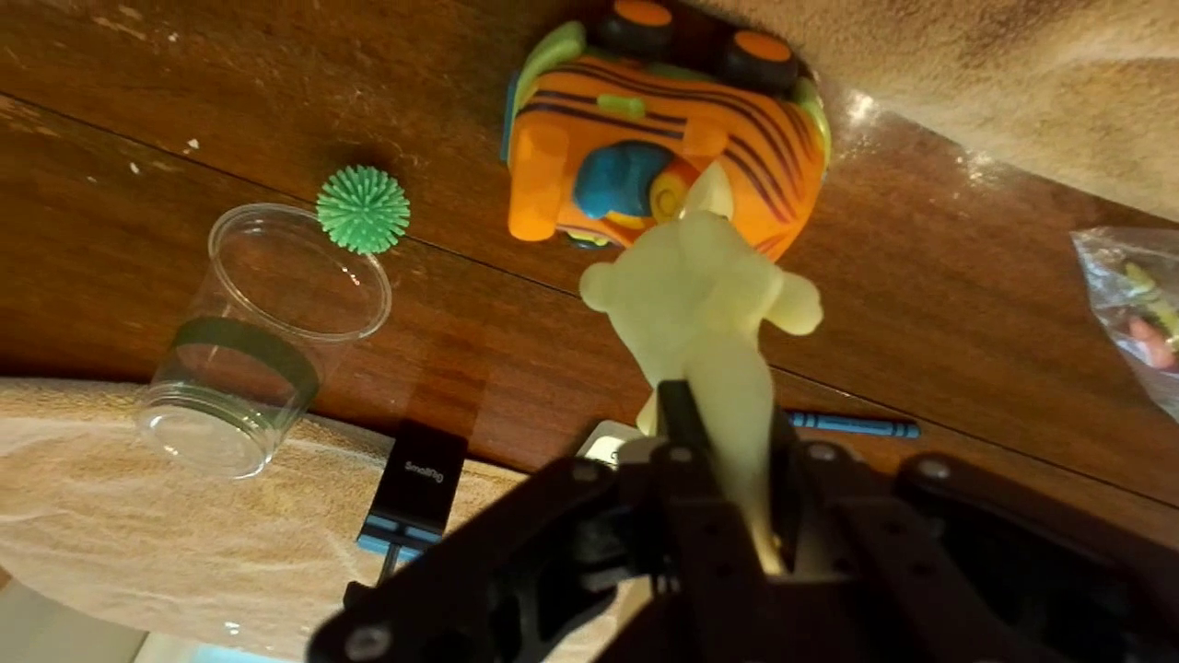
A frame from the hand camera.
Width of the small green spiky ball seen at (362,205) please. ~1.5 inches
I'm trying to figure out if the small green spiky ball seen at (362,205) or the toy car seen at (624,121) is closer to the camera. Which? The toy car
